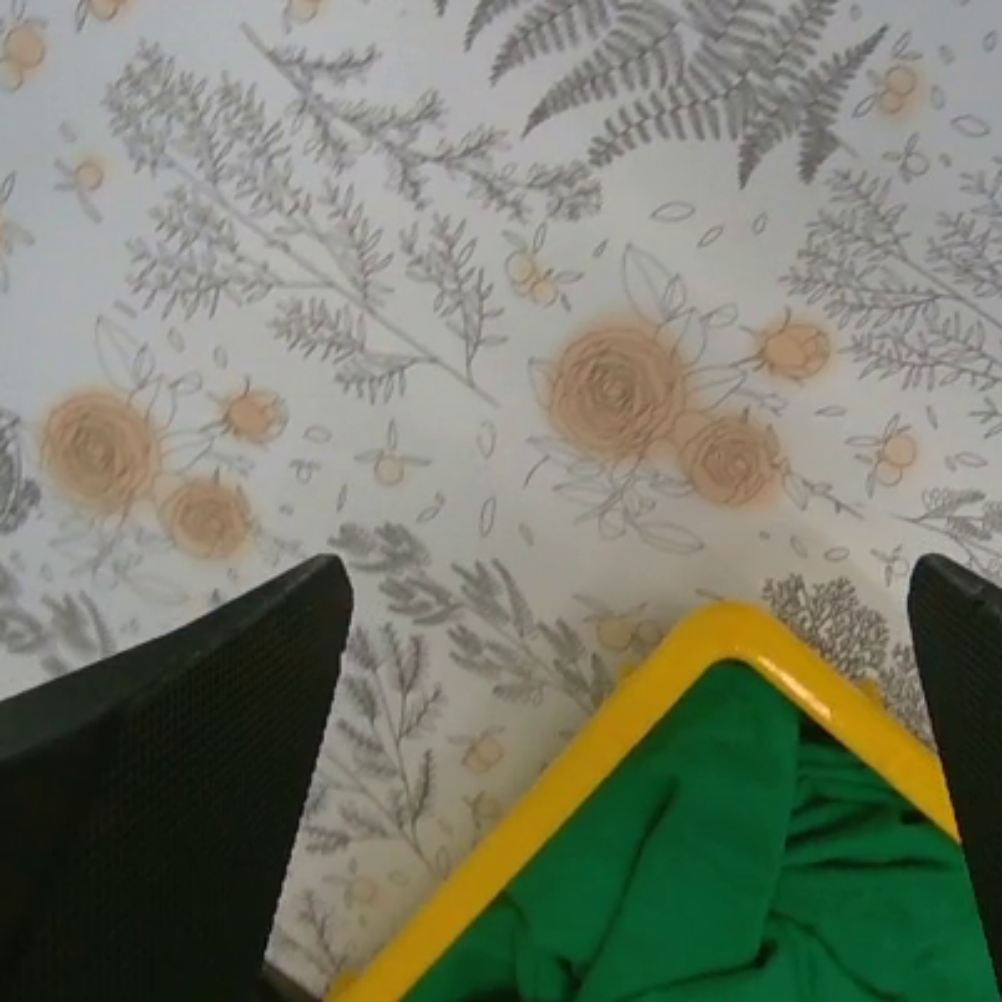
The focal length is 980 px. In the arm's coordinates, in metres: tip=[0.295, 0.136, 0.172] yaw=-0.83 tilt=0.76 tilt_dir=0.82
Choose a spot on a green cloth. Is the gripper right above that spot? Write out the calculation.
Green cloth: pixel (744, 886)
Where the gripper would land: (669, 451)
Error right in the image ≈ 0.024 m
Error up in the image ≈ -0.115 m
Image right, in the arm's axes = (cos(yaw), sin(yaw)) = (cos(-0.83), sin(-0.83)) = (0.675, -0.738)
Image up, in the arm's axes = (-sin(yaw), cos(yaw)) = (0.738, 0.675)
Move = error right × image right + error up × image up = 0.024 × (0.675, -0.738) + (-0.115) × (0.738, 0.675) = (-0.069, -0.095) m
New position = tip + move = (0.295, 0.136) + (-0.069, -0.095) = (0.226, 0.041) m
Length of the move = √((-0.069)² + (-0.095)²) = 0.117 m
Lined up (within 0.02 m)? 0.117 ≥ 0.02, so no
